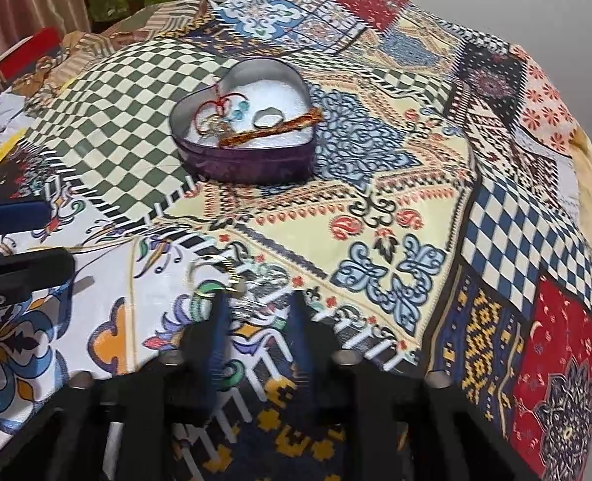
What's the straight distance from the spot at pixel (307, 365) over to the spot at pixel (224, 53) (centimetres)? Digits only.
31.8
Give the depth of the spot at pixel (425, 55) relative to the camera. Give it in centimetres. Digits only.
44.5
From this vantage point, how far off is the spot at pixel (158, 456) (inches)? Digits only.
1.7
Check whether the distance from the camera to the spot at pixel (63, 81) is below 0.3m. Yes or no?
No.
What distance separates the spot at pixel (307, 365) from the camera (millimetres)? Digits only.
83
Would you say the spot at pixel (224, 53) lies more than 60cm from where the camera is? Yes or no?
No.
